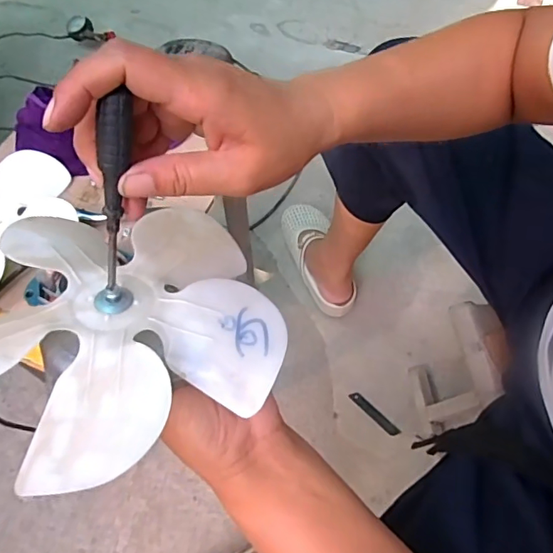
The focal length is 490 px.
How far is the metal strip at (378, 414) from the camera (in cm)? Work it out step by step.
Edge pixels: (351, 393), (397, 435)
Physical span parallel to the image plane: about 10.9 cm
Span in the image = sqrt((397 - 351)^2 + (435 - 393)^2) = 62 px
Depth = focal length * physical span / span in the image = 490 * 10.9 / 62 = 86.1 cm
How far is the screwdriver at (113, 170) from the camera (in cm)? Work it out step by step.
Edge pixels: (114, 89), (114, 286)
Physical span parallel to the image plane: about 9.7 cm
Span in the image = 286 - 89 = 197 px
Depth = focal length * physical span / span in the image = 490 * 9.7 / 197 = 24.1 cm
